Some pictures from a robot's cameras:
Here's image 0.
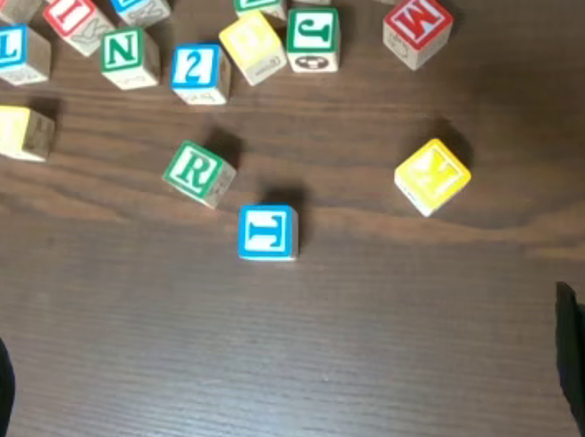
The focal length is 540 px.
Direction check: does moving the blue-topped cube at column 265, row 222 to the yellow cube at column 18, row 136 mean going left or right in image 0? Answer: left
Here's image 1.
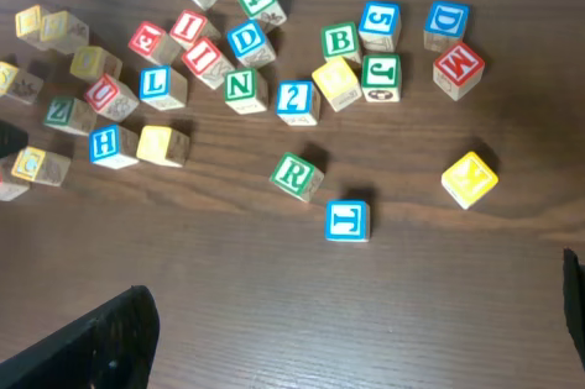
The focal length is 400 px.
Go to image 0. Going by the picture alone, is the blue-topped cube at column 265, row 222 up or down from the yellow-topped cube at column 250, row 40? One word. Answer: down
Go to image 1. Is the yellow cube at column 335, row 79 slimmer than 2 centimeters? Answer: nope
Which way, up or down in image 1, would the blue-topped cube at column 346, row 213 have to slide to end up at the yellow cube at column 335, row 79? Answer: up
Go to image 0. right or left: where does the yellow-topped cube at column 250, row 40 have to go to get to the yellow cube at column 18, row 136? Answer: left
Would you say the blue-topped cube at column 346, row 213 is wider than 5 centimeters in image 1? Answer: nope
